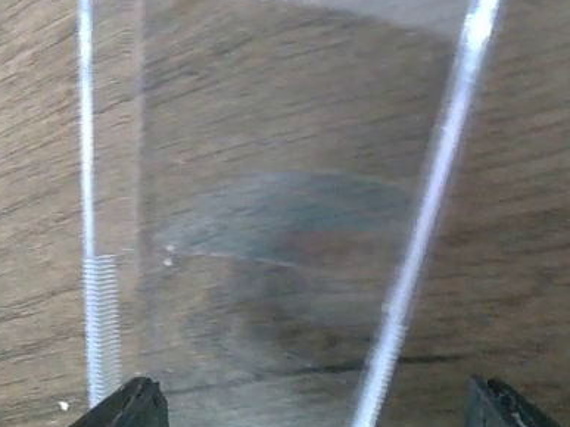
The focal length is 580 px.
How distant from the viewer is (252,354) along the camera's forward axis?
11.5cm

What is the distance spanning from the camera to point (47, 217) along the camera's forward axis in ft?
0.450

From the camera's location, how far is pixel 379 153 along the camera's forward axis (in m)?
0.103

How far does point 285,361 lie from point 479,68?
0.213 ft

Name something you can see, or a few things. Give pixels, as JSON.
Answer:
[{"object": "clear cover", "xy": [282, 149]}]

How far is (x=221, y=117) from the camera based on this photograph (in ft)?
0.384

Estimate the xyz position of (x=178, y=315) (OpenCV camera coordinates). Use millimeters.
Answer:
(-22, 22, 122)

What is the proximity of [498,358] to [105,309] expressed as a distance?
84mm

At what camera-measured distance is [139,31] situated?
12.5 centimetres

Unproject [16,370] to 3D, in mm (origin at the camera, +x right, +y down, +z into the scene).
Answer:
(-65, 38, 142)

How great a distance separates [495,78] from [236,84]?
0.050m

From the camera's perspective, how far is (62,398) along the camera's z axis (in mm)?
136

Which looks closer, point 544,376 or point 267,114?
point 544,376

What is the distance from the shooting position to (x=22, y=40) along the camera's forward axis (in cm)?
14.0

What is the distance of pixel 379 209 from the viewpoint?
10.4 centimetres

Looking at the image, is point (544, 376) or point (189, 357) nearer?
point (544, 376)

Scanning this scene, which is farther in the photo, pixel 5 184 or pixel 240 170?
pixel 5 184

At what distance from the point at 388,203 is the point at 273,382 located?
0.042 meters
